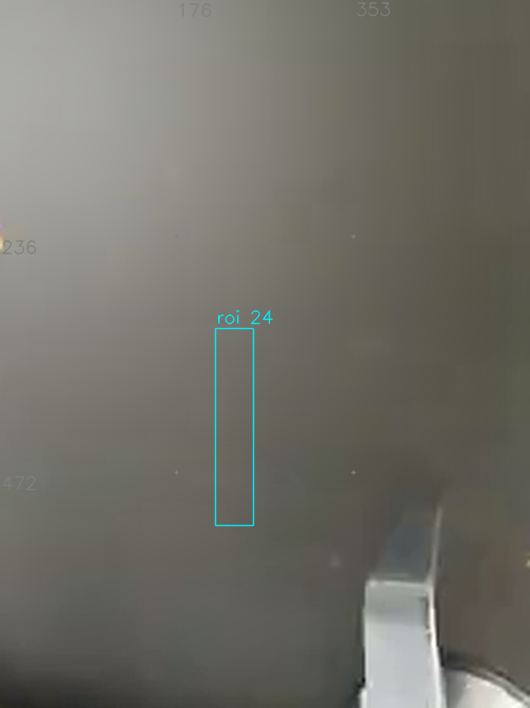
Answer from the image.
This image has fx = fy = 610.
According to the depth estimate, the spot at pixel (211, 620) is 12.6 inches from the camera.
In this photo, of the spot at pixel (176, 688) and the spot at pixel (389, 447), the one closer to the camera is the spot at pixel (389, 447).
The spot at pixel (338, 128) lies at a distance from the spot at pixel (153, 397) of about 5.8 inches.
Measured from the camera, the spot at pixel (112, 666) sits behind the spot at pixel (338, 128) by 2.7 inches.
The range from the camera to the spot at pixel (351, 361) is 11.2 inches.
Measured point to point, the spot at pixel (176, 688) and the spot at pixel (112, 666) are 1.9 inches apart.
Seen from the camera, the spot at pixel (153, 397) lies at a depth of 12.8 inches.
